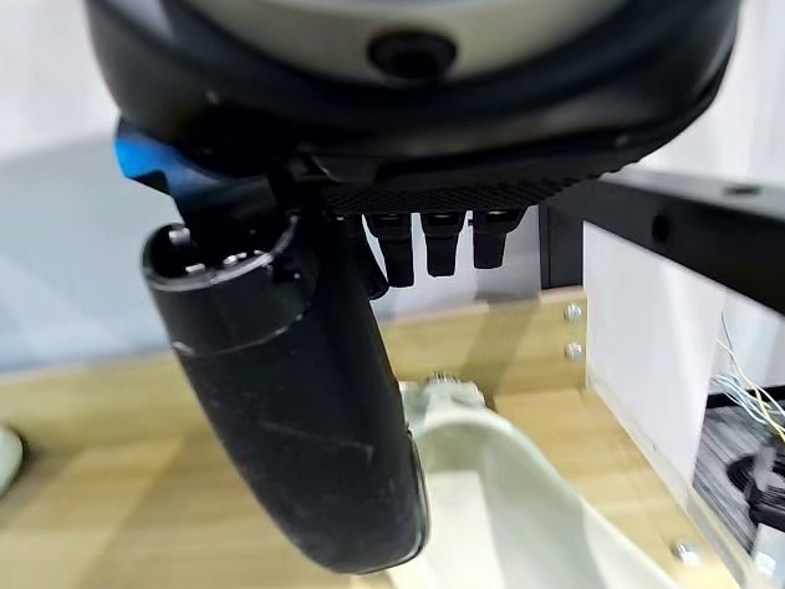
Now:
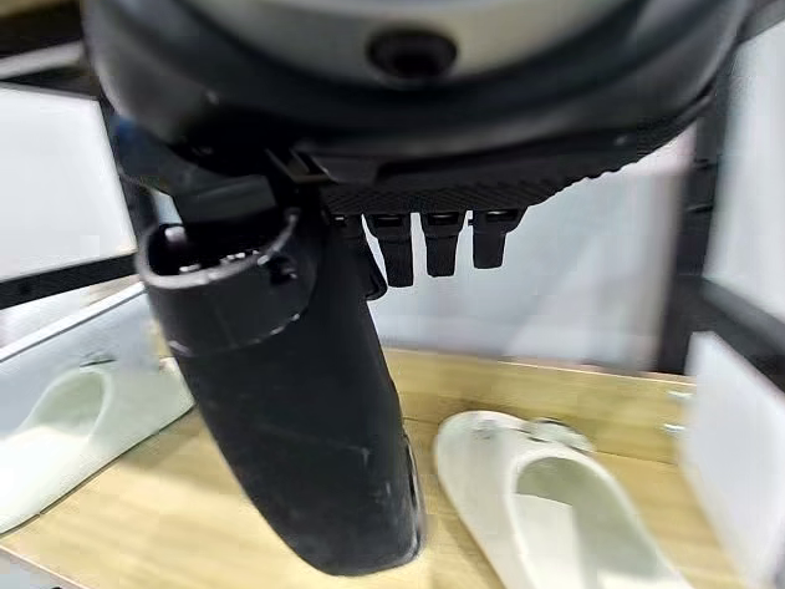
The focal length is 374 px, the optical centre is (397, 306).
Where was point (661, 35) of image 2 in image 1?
on the gripper
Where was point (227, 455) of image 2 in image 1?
on the gripper
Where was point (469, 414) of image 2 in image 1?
hidden
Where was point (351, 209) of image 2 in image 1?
on the gripper
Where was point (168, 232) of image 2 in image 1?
on the gripper
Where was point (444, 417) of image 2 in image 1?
hidden
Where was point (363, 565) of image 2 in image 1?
on the gripper
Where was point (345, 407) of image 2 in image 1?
on the gripper
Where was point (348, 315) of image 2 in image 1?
on the gripper
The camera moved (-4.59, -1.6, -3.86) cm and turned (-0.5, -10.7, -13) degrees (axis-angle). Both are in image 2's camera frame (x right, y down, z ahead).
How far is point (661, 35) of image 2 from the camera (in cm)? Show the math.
Match in image 1: it moves with the camera, so can't triangulate
Estimated depth ≈ 4.1 cm
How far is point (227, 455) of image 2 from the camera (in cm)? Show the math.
Match in image 1: it moves with the camera, so can't triangulate
Estimated depth ≈ 6.9 cm
